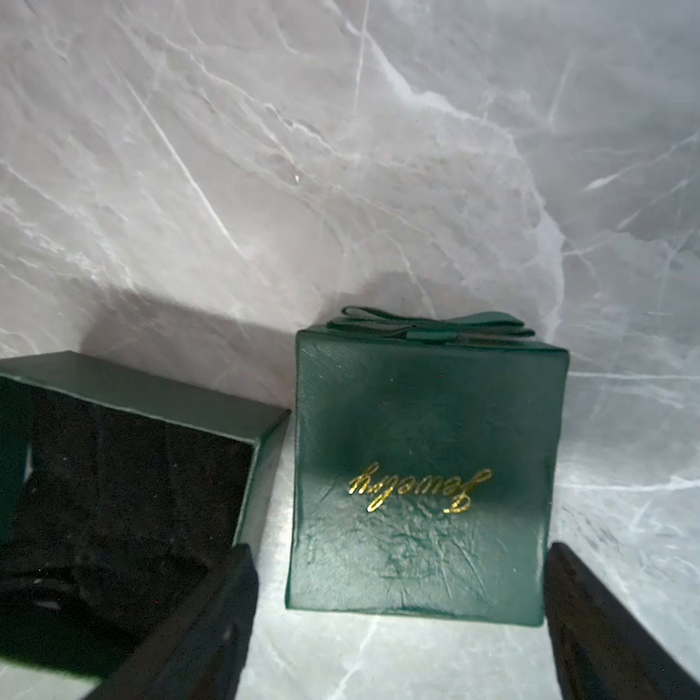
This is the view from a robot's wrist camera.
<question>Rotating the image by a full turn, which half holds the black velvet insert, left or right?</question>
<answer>left</answer>
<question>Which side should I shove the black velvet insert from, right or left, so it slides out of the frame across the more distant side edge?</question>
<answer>left</answer>
